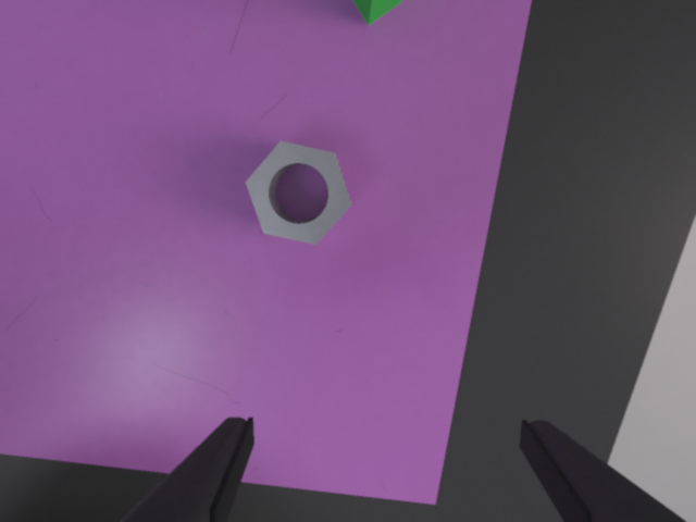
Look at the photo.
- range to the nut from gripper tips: 8.4 cm
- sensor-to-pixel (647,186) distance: 17.4 cm
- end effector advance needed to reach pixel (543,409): 6.1 cm
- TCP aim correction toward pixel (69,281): left 12.2 cm, up 2.8 cm
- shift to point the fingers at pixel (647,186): right 10.3 cm, up 6.5 cm
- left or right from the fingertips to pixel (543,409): right
